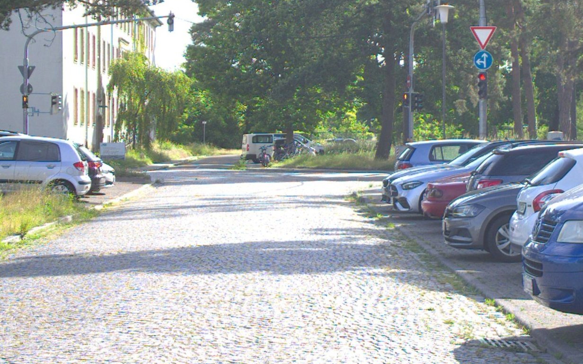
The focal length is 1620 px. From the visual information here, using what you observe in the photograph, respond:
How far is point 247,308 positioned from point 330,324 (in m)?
1.09

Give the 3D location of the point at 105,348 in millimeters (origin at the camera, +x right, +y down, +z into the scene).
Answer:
(-1321, 1172, 11522)

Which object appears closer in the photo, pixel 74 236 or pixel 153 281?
pixel 153 281

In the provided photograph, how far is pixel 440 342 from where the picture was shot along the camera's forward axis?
12537 millimetres

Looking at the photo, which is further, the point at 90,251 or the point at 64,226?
the point at 64,226

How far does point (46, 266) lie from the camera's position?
1890 cm

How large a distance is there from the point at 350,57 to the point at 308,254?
57.3m

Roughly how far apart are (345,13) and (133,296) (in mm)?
62710

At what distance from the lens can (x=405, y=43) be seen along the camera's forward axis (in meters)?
76.1

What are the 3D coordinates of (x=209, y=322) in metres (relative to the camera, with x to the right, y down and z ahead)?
(-0.67, 1.14, 13.22)

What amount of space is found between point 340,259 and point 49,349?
8745 mm

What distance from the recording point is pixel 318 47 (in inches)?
3096

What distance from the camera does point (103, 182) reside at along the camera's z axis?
37903 mm

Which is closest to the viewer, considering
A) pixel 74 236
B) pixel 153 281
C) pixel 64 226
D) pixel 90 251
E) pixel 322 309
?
pixel 322 309

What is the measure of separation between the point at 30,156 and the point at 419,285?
19591 millimetres

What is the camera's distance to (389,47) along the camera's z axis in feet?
253

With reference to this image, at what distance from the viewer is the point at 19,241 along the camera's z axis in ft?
75.8

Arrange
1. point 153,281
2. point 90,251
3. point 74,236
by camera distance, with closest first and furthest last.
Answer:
1. point 153,281
2. point 90,251
3. point 74,236

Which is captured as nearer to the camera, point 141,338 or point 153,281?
point 141,338

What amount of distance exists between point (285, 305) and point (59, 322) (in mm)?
2231

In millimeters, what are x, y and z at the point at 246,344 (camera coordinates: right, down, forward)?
(-332, 1199, 12066)

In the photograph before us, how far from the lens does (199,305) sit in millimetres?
14371

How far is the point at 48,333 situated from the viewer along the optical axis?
492 inches
